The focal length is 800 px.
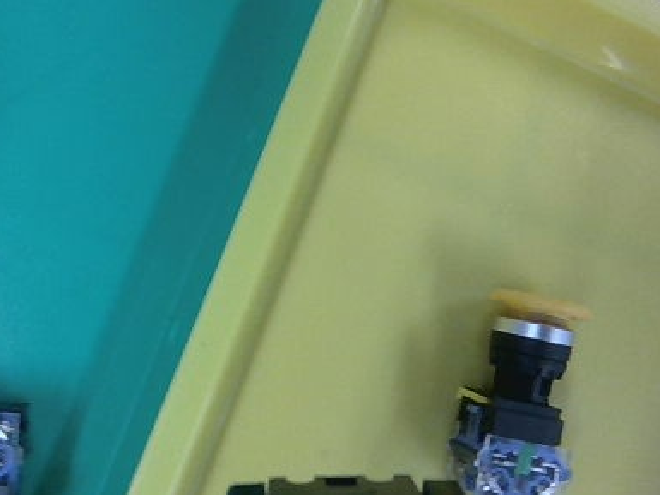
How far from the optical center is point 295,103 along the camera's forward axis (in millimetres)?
279

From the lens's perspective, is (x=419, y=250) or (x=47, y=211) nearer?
(x=47, y=211)

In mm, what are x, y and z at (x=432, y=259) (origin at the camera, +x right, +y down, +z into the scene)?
(40, 5, 315)

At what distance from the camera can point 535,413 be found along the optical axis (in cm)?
28.9

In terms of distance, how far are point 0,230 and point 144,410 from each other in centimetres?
8.2

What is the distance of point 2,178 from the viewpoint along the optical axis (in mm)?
278

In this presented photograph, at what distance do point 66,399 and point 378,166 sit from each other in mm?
145

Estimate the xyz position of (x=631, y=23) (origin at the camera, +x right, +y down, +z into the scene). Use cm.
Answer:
(11.7, -8.7, 31.6)

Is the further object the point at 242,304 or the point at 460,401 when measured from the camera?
the point at 460,401

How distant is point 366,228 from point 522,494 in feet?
0.37

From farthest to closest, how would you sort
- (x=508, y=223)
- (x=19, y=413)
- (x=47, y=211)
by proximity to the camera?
(x=508, y=223)
(x=47, y=211)
(x=19, y=413)

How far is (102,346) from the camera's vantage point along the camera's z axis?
0.28 metres

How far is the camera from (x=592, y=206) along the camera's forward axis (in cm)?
33.4

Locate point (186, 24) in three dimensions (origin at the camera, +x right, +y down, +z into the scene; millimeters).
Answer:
(-54, -84, 299)

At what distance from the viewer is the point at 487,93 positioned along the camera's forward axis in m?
0.33

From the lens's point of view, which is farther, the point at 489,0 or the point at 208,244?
the point at 489,0

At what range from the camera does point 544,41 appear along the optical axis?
0.33 meters

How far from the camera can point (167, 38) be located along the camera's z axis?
0.30m

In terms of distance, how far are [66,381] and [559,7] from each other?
9.22 inches

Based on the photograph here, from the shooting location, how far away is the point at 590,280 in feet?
1.09

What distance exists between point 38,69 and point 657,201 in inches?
9.96

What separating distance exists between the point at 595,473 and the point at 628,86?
0.16m

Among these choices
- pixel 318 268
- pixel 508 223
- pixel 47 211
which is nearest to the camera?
pixel 47 211
